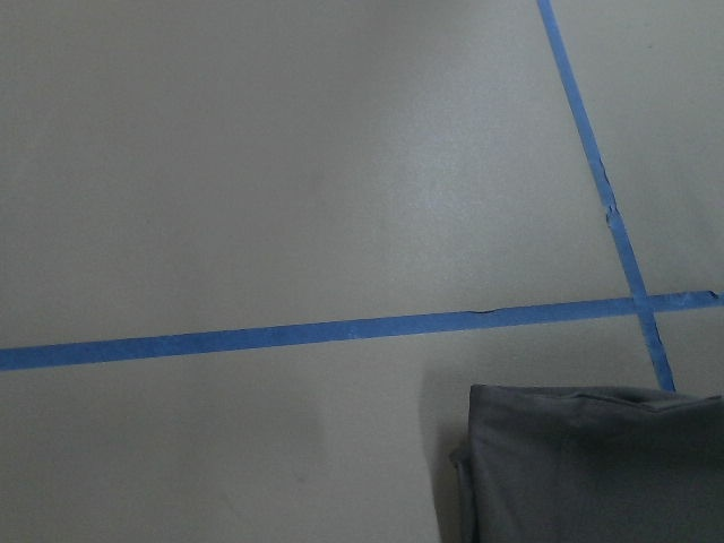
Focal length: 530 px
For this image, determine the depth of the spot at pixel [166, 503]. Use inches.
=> 9.0 in
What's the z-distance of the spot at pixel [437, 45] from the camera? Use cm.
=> 34.2 cm
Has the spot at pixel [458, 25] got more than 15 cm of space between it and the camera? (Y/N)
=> Y
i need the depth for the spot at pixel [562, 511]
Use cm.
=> 24.9 cm
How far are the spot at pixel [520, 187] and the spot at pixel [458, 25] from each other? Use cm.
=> 12.4 cm
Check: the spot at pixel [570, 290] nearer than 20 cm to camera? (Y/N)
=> N
